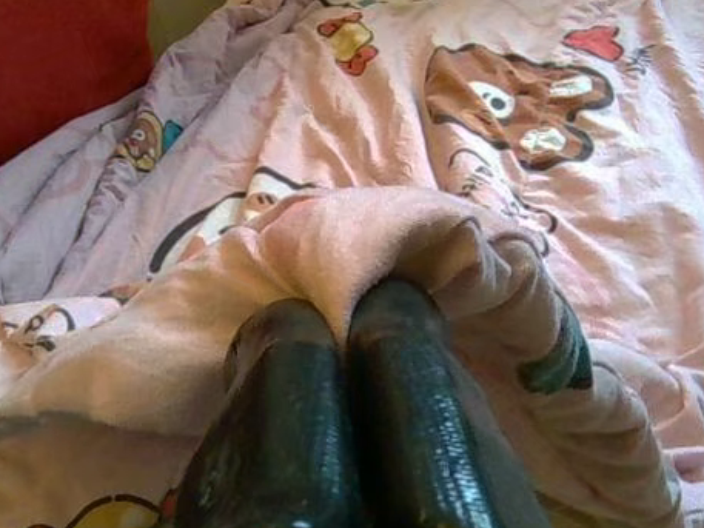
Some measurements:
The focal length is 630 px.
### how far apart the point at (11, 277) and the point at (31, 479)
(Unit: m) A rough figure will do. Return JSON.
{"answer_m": 0.18}

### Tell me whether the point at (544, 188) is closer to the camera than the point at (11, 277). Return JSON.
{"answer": false}

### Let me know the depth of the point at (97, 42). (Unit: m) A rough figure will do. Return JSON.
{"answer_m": 0.64}

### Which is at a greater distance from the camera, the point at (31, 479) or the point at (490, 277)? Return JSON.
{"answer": "point at (31, 479)"}

